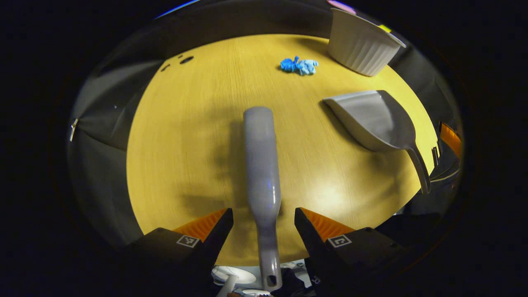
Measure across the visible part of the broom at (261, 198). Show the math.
Physical size ≈ 3.4 cm
Endpoints: (247, 200), (281, 197)
Size in the image = √((281 − 247)² + (200 − 197)²) = 34 px
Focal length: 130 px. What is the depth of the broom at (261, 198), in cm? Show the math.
Depth = focal length × physical size ÷ size in the image = 130 × 3.4 ÷ 34 = 13.0 cm
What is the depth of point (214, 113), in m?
0.21
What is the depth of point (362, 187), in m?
0.17
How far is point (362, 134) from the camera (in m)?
0.17
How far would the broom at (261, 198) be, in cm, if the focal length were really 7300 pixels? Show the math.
Depth = focal length × physical size ÷ size in the image = 7300 × 3.4 ÷ 34 = 730.0 cm
